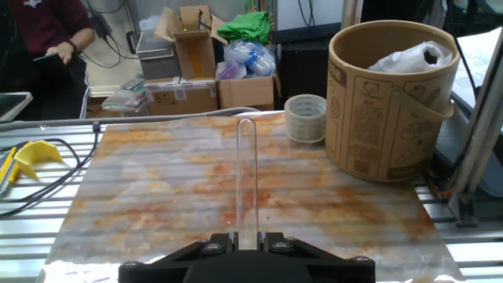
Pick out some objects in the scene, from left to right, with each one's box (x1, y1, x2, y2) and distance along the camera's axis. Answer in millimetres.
- yellow plastic clamp: [14, 141, 63, 180]; 731 mm
- gray plastic storage box: [137, 30, 181, 80]; 2089 mm
- open cardboard box: [154, 6, 228, 79]; 1986 mm
- open cardboard box: [217, 72, 281, 110]; 1990 mm
- white plastic bag: [224, 40, 276, 76]; 2096 mm
- black computer keyboard: [270, 23, 340, 44]; 2173 mm
- clear tape roll: [285, 94, 327, 143]; 783 mm
- brown cardboard bucket: [325, 20, 460, 182]; 561 mm
- white plastic bag: [368, 41, 453, 73]; 514 mm

